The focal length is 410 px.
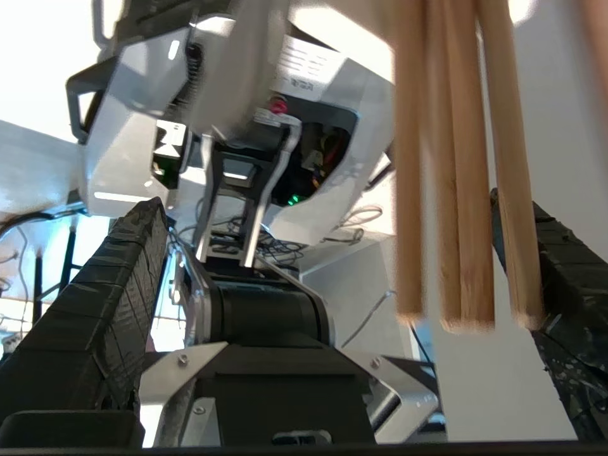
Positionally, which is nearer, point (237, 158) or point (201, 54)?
point (201, 54)

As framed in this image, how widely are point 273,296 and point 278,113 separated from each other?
284 millimetres

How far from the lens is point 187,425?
399 millimetres

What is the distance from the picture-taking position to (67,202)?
1357mm

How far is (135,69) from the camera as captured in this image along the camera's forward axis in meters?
0.562

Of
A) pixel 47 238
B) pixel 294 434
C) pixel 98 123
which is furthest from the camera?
pixel 47 238

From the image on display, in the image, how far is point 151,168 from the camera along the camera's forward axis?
767 mm

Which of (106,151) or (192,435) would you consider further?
(106,151)

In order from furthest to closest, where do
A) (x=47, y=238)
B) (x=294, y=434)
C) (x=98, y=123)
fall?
1. (x=47, y=238)
2. (x=98, y=123)
3. (x=294, y=434)

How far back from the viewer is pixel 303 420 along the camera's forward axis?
0.402 metres

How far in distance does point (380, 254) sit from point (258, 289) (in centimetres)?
113.3

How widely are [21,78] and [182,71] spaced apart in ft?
1.905

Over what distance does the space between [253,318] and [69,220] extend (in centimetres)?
124.6

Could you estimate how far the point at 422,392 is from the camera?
481 mm

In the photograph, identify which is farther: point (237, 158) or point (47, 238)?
point (47, 238)

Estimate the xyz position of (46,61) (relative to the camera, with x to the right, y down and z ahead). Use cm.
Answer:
(-54.8, -35.3, 84.8)

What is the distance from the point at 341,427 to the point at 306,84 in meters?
0.442

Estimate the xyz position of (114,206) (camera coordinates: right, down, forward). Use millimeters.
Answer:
(-412, -48, 872)

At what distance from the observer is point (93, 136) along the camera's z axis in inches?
27.35

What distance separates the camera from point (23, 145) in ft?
3.552

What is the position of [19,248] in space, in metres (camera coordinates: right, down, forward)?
(-1.188, 0.085, 1.649)

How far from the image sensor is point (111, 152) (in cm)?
70.7

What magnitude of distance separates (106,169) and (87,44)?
282 mm
